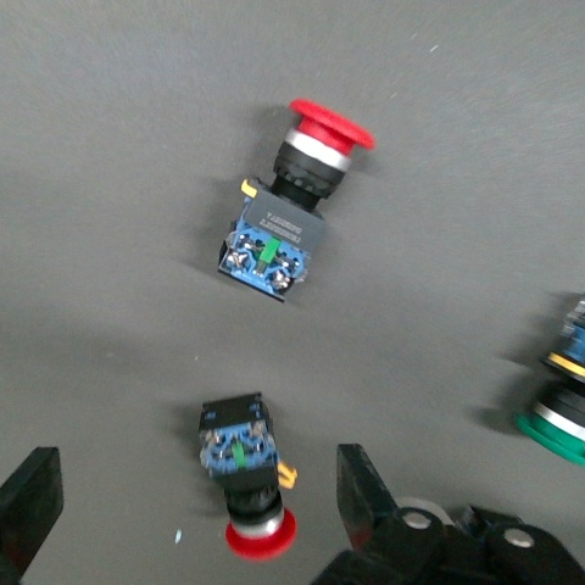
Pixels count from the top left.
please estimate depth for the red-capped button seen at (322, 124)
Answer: ~18.2cm
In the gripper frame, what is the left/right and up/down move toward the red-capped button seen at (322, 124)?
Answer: Right: 4.6cm, up: 12.7cm
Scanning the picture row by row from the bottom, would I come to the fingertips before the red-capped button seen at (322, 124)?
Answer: Yes
